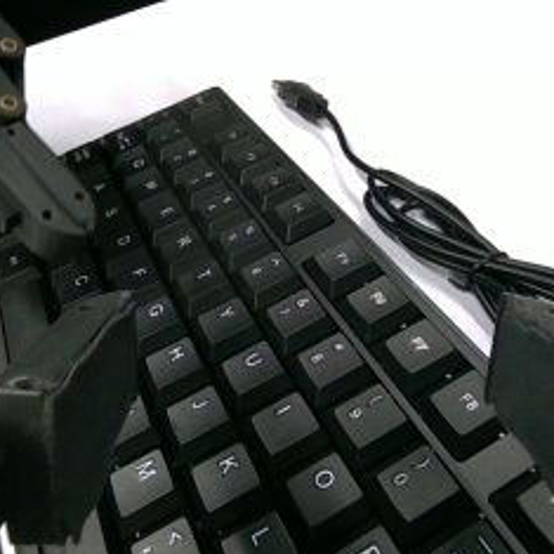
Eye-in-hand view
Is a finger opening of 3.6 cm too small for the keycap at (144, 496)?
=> No.
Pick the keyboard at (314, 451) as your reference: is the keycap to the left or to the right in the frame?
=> Left.
